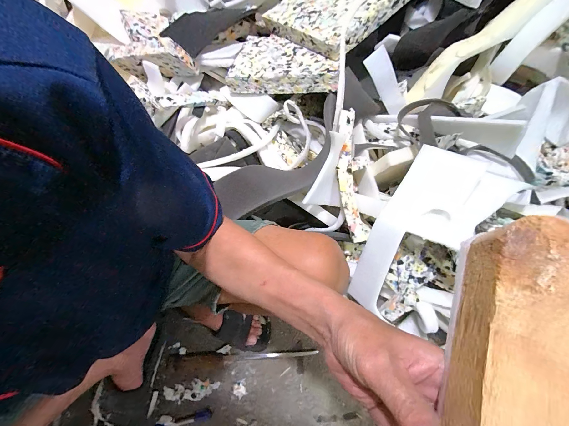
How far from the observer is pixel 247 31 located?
0.769 m

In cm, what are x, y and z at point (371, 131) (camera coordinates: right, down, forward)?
(23.7, -22.3, 65.9)

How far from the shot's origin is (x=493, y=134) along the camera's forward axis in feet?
1.627

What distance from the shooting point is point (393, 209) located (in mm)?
521

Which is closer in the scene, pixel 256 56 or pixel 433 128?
pixel 433 128

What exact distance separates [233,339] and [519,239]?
24.22 inches

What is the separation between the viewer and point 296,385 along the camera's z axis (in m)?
0.590

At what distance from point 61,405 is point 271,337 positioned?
410mm

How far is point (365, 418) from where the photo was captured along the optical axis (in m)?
0.557

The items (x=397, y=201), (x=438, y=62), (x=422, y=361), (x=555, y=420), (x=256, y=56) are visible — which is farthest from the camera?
(x=256, y=56)

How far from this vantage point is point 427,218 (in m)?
0.474

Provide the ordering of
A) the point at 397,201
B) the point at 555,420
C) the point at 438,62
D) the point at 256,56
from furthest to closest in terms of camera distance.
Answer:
1. the point at 256,56
2. the point at 438,62
3. the point at 397,201
4. the point at 555,420

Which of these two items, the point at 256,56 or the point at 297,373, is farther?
the point at 256,56

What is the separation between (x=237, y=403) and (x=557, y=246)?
67.1 centimetres

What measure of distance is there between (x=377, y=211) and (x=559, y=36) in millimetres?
606

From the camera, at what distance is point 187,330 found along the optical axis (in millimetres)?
628

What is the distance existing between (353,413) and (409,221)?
463 mm

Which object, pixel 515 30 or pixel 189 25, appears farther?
pixel 189 25

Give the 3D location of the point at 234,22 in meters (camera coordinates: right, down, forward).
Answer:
(-0.155, -0.595, 0.755)

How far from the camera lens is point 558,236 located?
0.131 meters

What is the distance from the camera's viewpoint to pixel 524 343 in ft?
0.398

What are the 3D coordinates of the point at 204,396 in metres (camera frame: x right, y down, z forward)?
(-0.191, 0.443, 0.581)

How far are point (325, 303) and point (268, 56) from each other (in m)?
0.667
